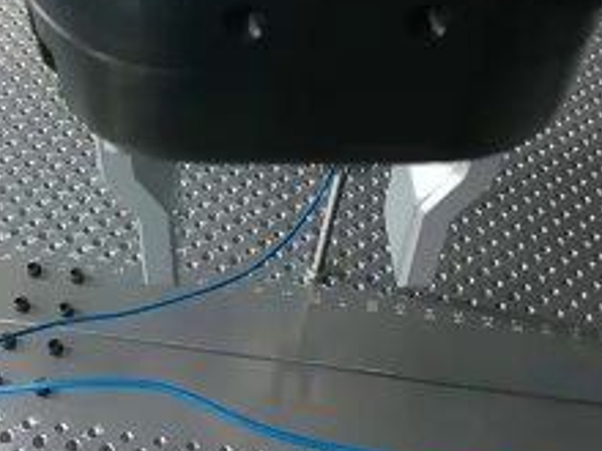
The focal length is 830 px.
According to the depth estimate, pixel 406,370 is 55.4 centimetres from the camera.
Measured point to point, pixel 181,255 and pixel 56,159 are 13.9 centimetres apart.
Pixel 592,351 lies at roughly 58.6 centimetres from the camera.
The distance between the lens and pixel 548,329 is 59.3 centimetres.
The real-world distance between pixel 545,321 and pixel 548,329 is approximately 0.7 centimetres.
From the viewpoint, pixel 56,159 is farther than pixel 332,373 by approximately 9.7 centimetres.
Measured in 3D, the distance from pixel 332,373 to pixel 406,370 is 5.0 centimetres.
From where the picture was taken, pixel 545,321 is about 59.8 centimetres away.
